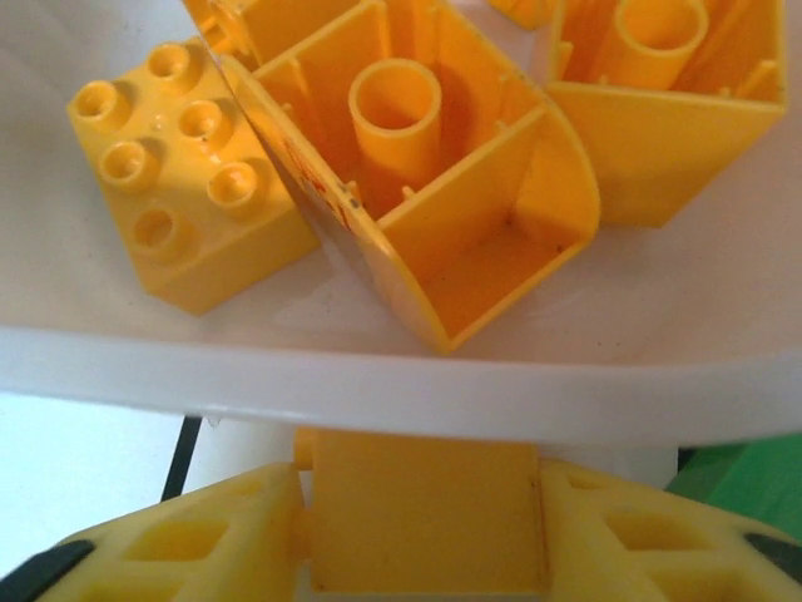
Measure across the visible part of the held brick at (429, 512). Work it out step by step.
Real span ≈ 3.7 cm
Edges: (311, 512), (540, 512)
Apparent span = 540 − 311 = 229 px
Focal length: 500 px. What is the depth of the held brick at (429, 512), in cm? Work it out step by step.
Distance from the camera = focal length × real span / apparent span = 500 × 3.7 / 229 = 8.1 cm
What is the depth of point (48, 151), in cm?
11.7
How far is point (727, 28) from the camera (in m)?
0.07
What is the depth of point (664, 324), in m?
0.10
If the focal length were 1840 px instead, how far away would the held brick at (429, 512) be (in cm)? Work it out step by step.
Distance from the camera = focal length × real span / apparent span = 1840 × 3.7 / 229 = 29.7 cm
